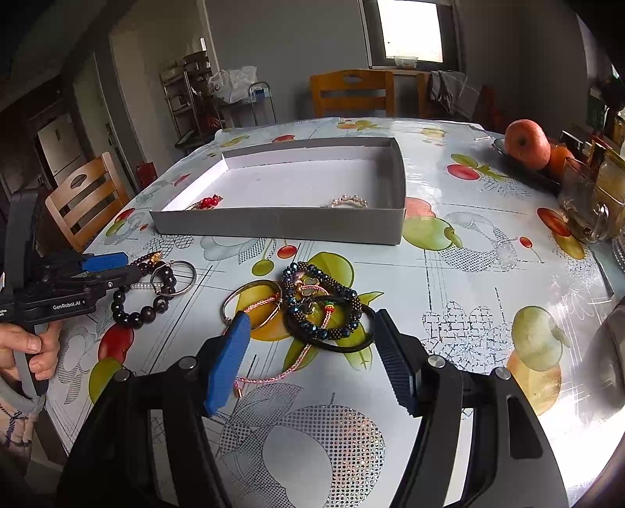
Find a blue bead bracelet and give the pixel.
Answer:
(324, 332)

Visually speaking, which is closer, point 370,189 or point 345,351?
point 345,351

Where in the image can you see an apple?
(525, 143)

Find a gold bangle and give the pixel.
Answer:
[254, 289]

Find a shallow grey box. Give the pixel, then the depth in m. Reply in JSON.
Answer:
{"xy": [274, 227], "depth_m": 0.219}

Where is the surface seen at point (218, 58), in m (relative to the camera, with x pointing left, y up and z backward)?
(0.587, 1.280, -1.076)

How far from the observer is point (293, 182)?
12.29 inches

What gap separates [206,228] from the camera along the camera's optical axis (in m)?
0.245

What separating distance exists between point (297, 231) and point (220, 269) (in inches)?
3.14

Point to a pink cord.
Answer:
(278,377)

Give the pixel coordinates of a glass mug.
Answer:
(586, 211)

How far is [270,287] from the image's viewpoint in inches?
7.35

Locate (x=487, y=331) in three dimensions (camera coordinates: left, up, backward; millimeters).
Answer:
(-121, -51, -124)

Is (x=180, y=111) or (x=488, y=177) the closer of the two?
(x=488, y=177)

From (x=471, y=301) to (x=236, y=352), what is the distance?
158 mm

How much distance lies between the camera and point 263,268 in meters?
0.204

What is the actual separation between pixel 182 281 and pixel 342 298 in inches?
5.98

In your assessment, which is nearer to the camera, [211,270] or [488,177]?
[211,270]

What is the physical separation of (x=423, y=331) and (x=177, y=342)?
0.178 m

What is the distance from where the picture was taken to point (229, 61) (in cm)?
108.5

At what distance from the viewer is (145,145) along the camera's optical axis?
178.8 centimetres

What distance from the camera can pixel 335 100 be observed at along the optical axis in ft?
3.383

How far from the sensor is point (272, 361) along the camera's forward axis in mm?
140
